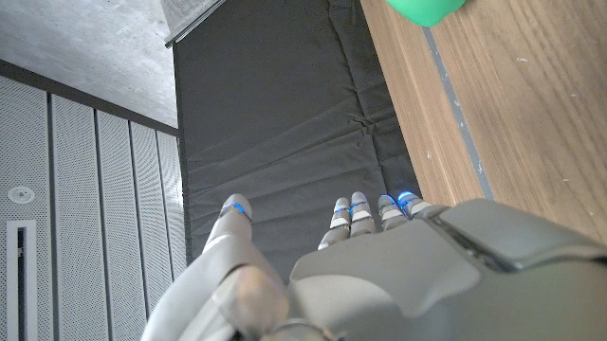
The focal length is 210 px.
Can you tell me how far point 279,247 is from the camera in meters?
0.716

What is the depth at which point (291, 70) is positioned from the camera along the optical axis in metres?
0.764

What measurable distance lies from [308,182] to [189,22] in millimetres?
973

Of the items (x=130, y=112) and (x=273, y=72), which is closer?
(x=273, y=72)

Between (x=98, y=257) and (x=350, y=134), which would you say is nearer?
(x=350, y=134)

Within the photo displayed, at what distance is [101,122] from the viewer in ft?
4.343

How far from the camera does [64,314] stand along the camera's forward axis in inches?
38.18

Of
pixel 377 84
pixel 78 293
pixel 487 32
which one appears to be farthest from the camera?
pixel 78 293

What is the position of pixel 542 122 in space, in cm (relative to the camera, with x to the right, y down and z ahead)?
(16.6, -3.8, 14.7)

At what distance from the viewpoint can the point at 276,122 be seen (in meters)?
0.767

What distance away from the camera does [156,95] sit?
1.444 metres

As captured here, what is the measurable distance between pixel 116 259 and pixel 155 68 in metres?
1.046

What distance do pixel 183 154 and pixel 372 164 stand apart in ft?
2.608

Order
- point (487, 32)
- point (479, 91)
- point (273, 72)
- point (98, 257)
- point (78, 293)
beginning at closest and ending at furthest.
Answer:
point (487, 32)
point (479, 91)
point (273, 72)
point (78, 293)
point (98, 257)

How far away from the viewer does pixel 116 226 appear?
4.119 feet

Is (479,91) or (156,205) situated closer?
(479,91)

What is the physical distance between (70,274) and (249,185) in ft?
3.433

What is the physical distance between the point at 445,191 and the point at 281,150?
0.522 m

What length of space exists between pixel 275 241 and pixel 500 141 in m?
0.639

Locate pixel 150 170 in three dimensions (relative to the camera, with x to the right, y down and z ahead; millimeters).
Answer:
(-1135, -75, 1547)

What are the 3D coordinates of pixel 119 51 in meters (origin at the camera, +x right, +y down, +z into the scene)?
(-0.968, -0.622, 1.097)

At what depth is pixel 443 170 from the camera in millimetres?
333

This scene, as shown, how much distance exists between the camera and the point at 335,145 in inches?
26.38
